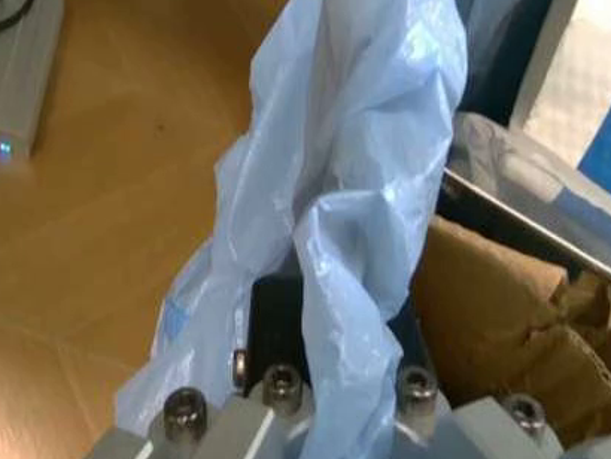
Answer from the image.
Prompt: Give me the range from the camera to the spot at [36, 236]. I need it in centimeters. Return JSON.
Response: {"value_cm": 75.5}

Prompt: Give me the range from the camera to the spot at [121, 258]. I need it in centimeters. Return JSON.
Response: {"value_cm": 79.7}

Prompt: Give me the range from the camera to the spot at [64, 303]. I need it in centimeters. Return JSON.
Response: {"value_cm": 73.7}

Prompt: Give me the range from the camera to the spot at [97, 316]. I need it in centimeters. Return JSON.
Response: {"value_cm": 74.9}

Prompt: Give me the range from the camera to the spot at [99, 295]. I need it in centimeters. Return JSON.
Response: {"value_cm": 76.2}

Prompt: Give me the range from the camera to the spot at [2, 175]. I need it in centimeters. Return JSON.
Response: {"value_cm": 76.7}

